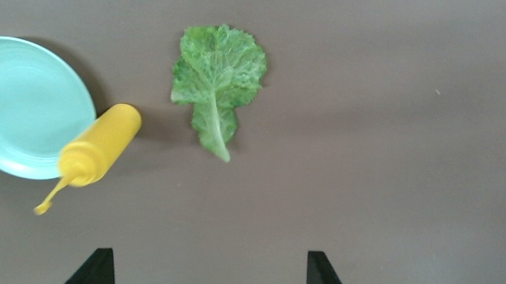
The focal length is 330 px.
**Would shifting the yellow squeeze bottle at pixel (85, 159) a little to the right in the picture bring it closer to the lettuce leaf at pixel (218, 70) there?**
yes

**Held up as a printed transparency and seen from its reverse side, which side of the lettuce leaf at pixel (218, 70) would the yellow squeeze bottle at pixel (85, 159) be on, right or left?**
right

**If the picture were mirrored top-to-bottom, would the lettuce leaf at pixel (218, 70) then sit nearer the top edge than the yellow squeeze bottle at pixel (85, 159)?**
no

